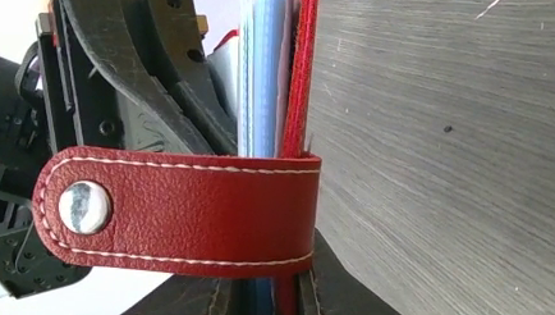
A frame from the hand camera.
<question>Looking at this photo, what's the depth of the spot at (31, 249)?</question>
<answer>The depth is 33.1 cm.</answer>
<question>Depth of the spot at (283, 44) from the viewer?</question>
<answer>Looks like 9.9 cm.</answer>
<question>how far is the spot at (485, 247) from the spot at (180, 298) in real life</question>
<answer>About 21.2 cm.</answer>
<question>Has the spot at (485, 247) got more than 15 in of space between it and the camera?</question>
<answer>No.</answer>
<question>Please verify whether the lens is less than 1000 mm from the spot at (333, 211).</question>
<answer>Yes.</answer>
